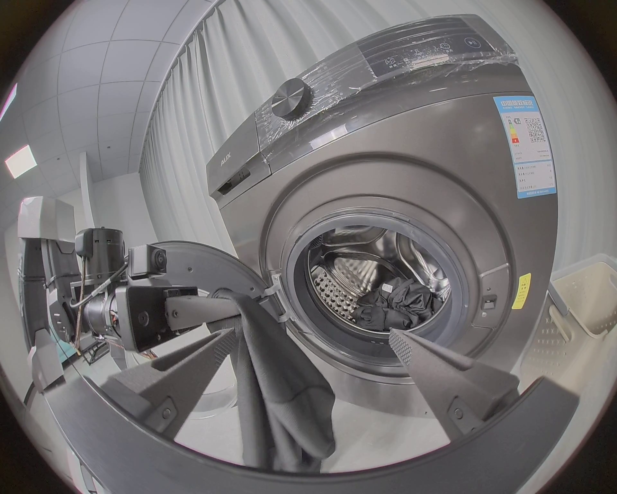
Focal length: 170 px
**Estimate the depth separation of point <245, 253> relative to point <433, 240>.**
21.0 centimetres behind.

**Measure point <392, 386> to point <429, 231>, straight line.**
roughly 36.7 centimetres

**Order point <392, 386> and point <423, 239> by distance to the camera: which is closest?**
It looks like point <423, 239> is nearer.

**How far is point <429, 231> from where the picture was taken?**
Maybe 17.2 centimetres.

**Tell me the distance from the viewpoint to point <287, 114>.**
Roughly 18.0 centimetres.

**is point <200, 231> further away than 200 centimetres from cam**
No.

